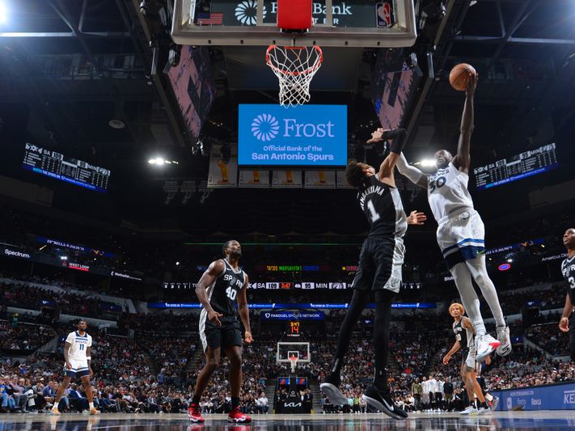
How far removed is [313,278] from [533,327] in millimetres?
15763

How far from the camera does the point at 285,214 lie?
31.6m

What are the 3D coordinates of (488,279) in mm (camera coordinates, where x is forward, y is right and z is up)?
(4314, 1837, -585)

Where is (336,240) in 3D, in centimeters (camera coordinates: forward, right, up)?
(3764, 386, -199)

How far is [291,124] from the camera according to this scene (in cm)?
1534

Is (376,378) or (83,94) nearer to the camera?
(376,378)

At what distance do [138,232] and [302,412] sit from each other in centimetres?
2217

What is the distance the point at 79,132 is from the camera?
72.3ft

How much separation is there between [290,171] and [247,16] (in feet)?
46.4

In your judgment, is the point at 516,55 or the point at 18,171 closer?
the point at 516,55

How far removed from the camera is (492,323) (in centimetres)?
3144

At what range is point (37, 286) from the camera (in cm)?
3101

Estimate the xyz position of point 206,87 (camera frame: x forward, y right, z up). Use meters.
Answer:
(14.11, -2.38, 3.77)

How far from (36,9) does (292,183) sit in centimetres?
1112

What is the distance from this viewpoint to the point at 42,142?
25.6 metres

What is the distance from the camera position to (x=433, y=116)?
18.6 meters

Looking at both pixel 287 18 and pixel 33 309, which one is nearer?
pixel 287 18

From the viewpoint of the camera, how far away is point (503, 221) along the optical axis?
111ft

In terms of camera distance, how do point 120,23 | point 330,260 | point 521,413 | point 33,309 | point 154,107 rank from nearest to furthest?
point 521,413 → point 120,23 → point 154,107 → point 33,309 → point 330,260

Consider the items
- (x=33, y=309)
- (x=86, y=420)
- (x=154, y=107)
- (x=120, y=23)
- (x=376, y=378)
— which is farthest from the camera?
(x=33, y=309)

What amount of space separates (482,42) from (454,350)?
931 centimetres

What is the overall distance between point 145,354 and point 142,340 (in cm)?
178

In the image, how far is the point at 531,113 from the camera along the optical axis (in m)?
18.4
